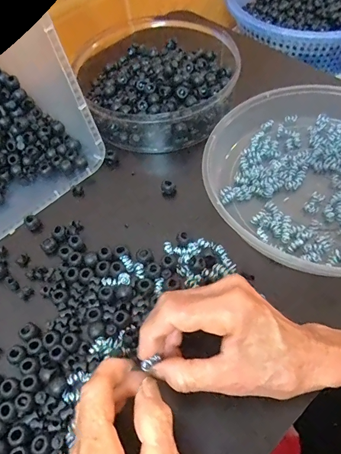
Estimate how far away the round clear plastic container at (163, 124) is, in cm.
47.0
